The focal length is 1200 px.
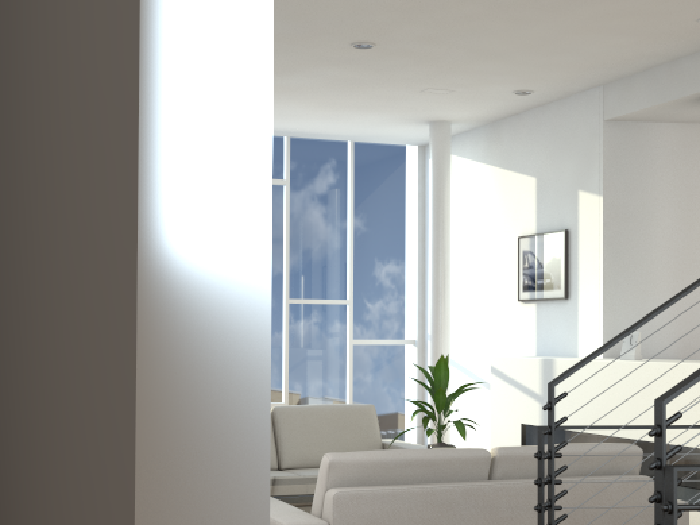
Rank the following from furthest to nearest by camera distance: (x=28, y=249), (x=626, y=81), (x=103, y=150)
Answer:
(x=626, y=81)
(x=28, y=249)
(x=103, y=150)

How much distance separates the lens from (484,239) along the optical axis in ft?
26.6

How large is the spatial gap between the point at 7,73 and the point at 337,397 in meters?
6.51

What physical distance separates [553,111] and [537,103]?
0.39 feet

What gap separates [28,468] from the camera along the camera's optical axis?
195cm

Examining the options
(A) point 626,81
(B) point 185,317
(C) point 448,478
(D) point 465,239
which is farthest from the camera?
(D) point 465,239

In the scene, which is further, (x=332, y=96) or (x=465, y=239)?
(x=465, y=239)

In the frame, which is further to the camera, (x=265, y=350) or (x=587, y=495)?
(x=587, y=495)

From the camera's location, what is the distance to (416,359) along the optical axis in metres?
8.97

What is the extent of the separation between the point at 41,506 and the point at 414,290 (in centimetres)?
730

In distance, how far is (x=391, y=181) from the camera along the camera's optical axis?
29.6 ft

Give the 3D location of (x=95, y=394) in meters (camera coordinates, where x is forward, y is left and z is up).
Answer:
(1.36, 0.29, -0.15)

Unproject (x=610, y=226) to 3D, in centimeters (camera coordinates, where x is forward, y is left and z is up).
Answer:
(679, -149, 21)

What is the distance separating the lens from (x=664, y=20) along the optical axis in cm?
544

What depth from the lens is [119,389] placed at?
1220 mm

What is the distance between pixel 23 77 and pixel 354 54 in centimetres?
413

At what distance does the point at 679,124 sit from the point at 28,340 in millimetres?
5523

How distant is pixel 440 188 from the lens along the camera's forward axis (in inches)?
315

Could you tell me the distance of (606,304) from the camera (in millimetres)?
6762

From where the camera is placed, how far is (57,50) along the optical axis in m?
1.72

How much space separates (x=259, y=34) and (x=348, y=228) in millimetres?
7667

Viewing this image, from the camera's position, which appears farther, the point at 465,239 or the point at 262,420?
the point at 465,239

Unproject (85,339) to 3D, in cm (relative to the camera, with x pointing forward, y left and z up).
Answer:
(143, 31, -9)
